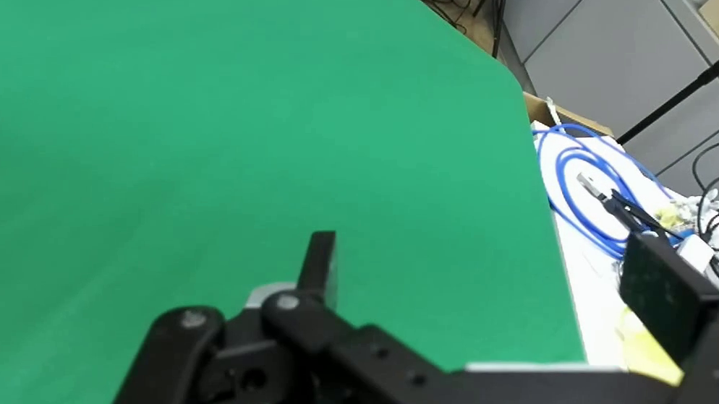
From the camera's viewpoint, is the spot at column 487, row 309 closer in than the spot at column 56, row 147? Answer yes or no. No.
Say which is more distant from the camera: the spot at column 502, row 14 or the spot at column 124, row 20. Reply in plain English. I'd go with the spot at column 502, row 14.
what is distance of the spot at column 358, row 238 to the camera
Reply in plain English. Close to 48.7 centimeters.
